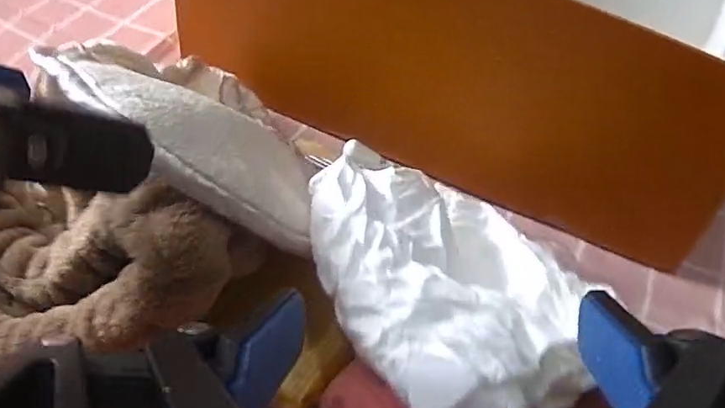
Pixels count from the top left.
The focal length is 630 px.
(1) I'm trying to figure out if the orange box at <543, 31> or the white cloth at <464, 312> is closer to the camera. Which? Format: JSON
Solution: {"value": "white cloth"}
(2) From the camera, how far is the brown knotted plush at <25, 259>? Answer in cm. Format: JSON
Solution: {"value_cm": 20.3}
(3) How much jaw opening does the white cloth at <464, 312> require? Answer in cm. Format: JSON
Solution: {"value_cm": 10.8}
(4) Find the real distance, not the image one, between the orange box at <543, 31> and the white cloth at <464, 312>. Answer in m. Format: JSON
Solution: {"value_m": 0.116}
